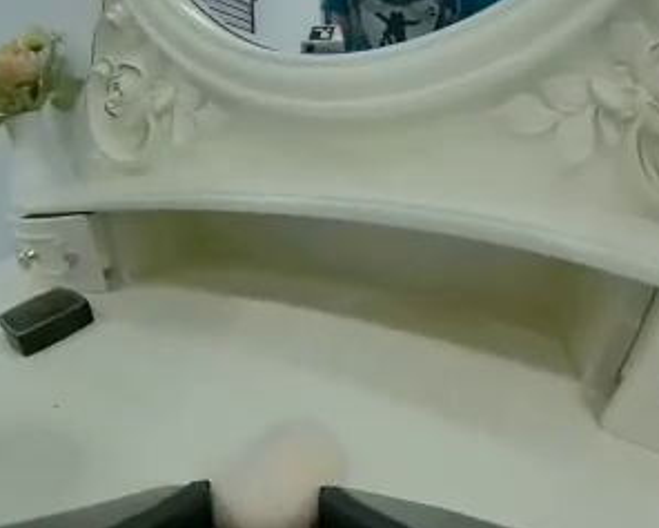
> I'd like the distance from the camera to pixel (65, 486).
96 millimeters
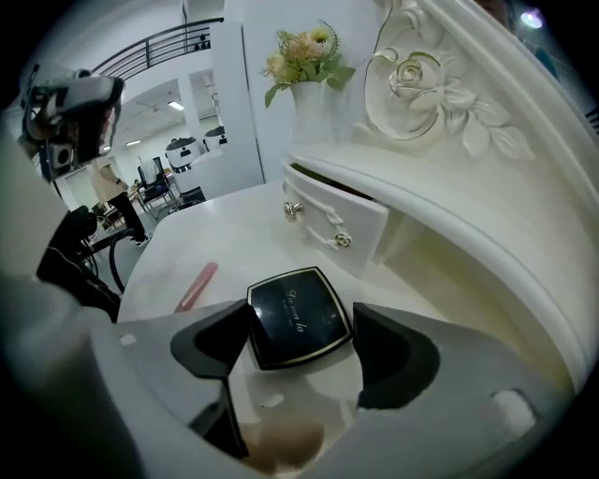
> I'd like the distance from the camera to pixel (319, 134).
228 millimeters
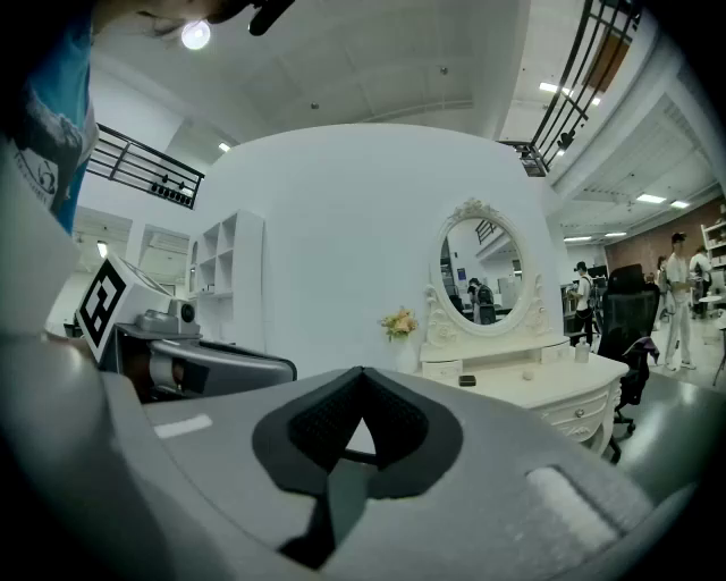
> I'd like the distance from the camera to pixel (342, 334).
1002 millimeters
